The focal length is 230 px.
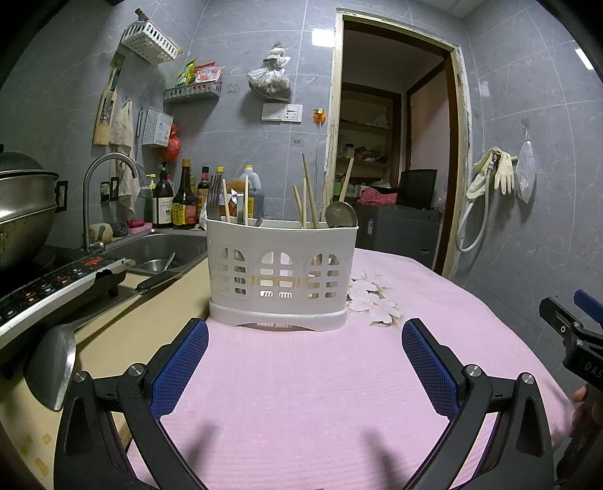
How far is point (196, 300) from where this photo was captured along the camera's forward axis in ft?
1.013

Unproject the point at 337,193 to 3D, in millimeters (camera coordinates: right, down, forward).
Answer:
(312, -551, 2042)

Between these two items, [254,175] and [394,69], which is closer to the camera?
[254,175]

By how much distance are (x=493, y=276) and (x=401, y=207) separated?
2.681 ft

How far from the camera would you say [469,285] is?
100.5cm

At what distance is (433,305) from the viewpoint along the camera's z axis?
354 millimetres

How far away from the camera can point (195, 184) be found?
2.759ft

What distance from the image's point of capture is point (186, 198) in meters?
0.754

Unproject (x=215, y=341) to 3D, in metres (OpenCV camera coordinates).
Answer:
(-0.097, 0.097, 0.231)

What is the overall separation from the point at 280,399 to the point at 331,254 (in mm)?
160

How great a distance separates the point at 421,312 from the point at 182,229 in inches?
31.10

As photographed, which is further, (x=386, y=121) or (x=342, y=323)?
(x=386, y=121)

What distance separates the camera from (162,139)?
28.51 inches

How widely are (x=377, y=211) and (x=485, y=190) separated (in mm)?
673

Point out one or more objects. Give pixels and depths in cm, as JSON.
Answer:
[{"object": "pink cloth", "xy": [302, 395], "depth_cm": 16.8}]

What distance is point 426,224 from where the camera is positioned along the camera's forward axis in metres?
1.359

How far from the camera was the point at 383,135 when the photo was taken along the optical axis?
6.720 feet

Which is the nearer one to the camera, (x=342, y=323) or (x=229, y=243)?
(x=229, y=243)
